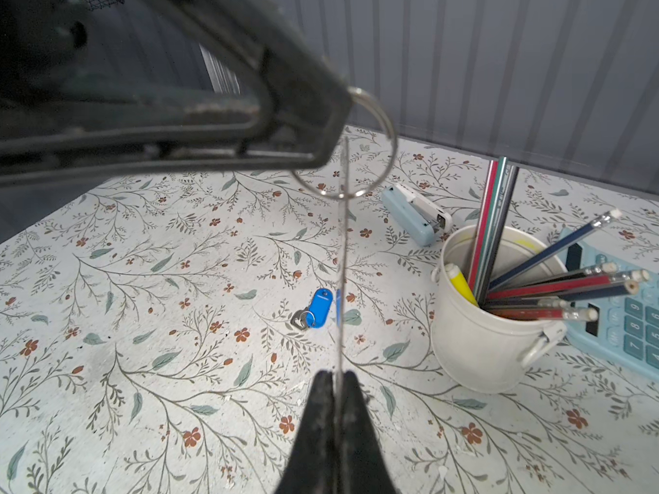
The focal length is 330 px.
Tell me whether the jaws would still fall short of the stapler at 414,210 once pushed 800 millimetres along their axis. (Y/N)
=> N
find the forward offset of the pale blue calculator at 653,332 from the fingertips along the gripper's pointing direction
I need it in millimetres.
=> 157
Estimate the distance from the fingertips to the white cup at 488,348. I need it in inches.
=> 8.3
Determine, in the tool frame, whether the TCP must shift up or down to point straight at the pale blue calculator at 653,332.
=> down
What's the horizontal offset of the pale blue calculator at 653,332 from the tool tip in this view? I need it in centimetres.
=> right by 29.9
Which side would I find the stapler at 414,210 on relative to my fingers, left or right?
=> right
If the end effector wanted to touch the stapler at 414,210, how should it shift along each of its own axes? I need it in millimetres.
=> right by 108, then down by 122, then forward by 329
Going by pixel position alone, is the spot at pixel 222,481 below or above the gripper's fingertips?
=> below
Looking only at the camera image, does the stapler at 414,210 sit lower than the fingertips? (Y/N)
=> N
